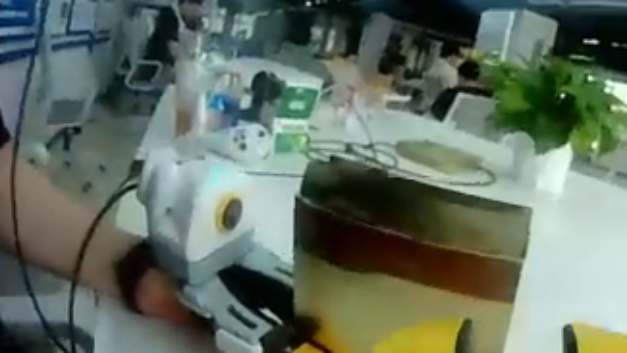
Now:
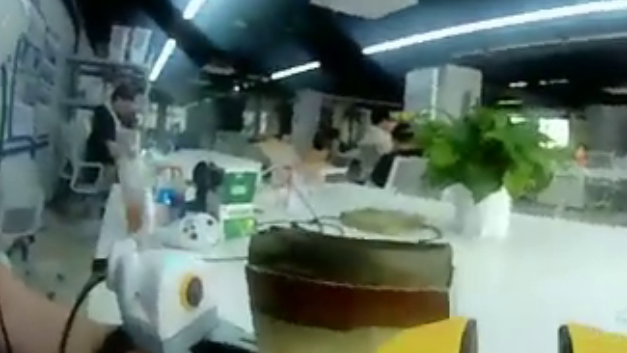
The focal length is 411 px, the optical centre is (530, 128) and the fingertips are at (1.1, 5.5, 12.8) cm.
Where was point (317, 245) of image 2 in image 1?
[373, 183]
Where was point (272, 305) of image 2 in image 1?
[313, 241]
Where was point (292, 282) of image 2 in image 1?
[338, 221]
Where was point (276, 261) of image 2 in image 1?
[328, 196]
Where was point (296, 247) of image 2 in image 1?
[350, 182]
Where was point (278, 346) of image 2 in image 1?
[315, 283]
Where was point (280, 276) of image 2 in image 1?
[327, 213]
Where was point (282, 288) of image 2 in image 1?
[326, 224]
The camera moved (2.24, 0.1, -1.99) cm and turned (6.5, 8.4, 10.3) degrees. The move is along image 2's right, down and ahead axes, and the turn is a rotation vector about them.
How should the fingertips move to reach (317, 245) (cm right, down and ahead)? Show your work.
In image 1: (373, 183)
Lens distortion: too large to triangulate
Estimated depth ≈ 19.9 cm
Right of the camera ≈ -11.8 cm
Down from the camera ≈ 6.5 cm
From the fingertips = (right, down, depth) - fingertips = (-11.8, 6.5, 19.9) - (1.1, 5.5, 12.8) = (-12.9, 1.0, 7.1) cm
Would the fingertips close on that exact spot? no
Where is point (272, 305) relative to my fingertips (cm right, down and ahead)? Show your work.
In image 1: (313, 241)
Lens distortion: too large to triangulate
Estimated depth ≈ 18.2 cm
Right of the camera ≈ -14.5 cm
Down from the camera ≈ 10.0 cm
From the fingertips = (right, down, depth) - fingertips = (-14.5, 10.0, 18.2) - (1.1, 5.5, 12.8) = (-15.6, 4.5, 5.4) cm
Would the fingertips close on that exact spot? no
